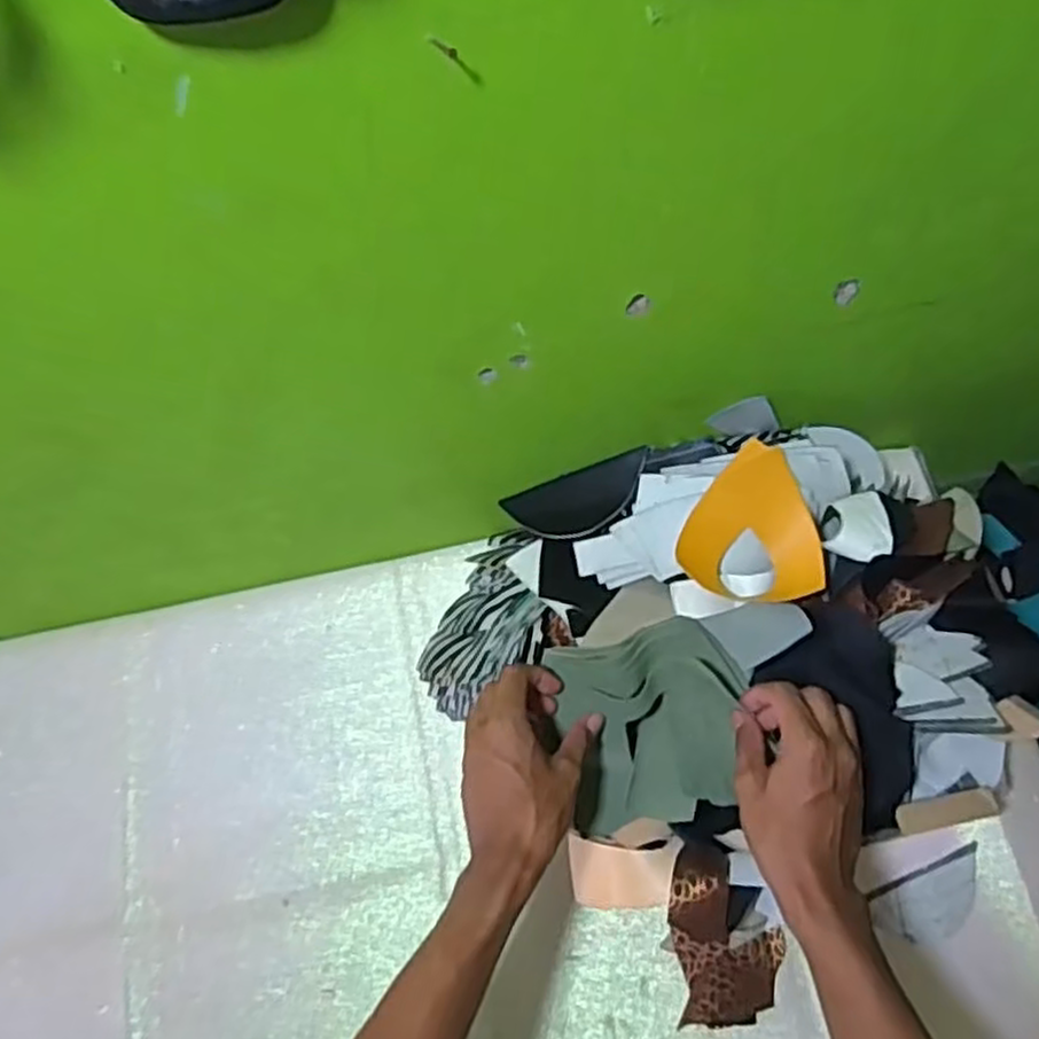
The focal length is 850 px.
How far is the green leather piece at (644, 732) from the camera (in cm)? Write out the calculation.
Edges: (647, 626), (686, 822)
True span ≈ 14.3 cm
Span in pixels = √((686 − 647)² + (822 − 626)²) = 200 px
Distance from the camera = focal length × true span / span in pixels = 850 × 14.3 / 200 = 60.8 cm
